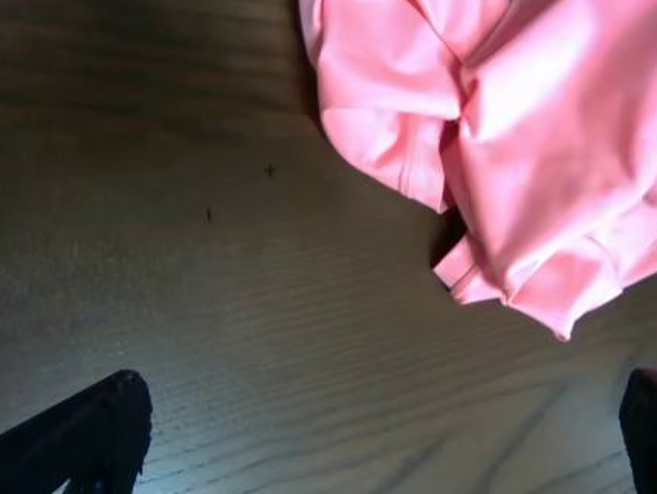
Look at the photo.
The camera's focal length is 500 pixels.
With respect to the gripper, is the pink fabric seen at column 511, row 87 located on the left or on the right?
right

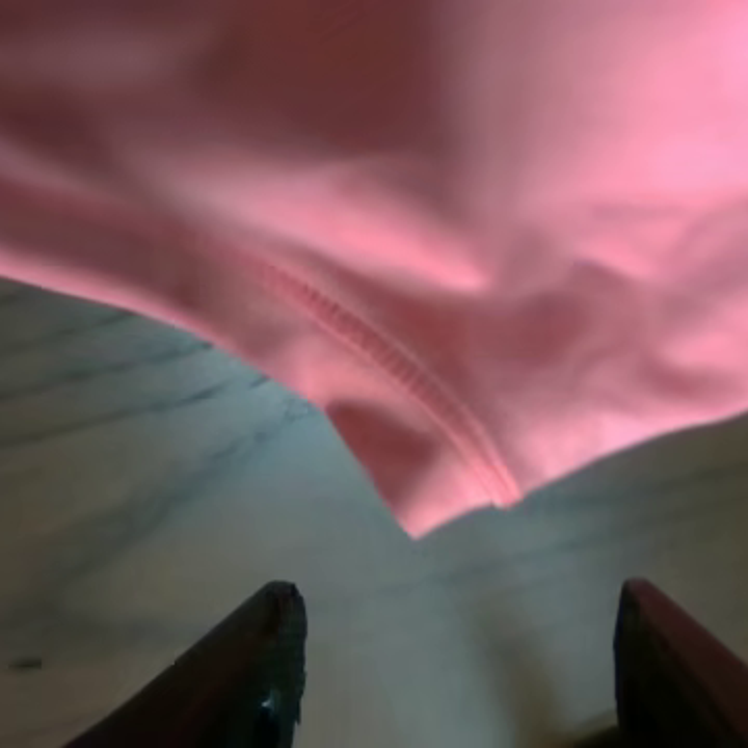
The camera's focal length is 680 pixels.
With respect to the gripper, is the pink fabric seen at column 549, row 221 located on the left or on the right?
right

